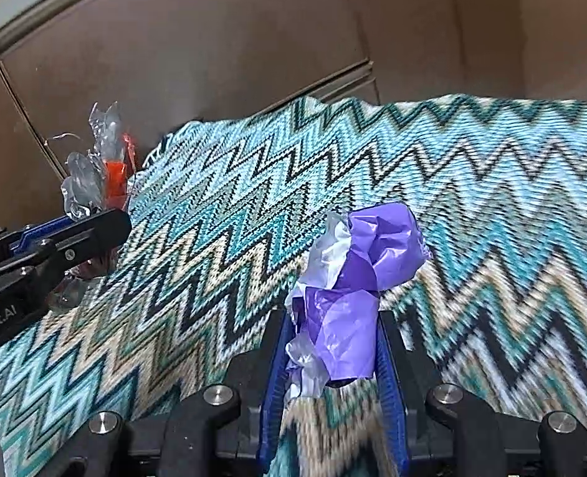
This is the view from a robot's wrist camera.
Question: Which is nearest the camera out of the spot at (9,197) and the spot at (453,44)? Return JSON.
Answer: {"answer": "spot at (9,197)"}

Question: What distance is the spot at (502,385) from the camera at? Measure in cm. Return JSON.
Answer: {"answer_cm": 16.0}

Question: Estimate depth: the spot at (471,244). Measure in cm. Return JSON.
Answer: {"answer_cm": 23.0}

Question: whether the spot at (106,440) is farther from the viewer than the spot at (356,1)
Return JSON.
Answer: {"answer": false}

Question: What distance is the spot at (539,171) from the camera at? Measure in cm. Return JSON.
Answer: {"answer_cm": 25.3}

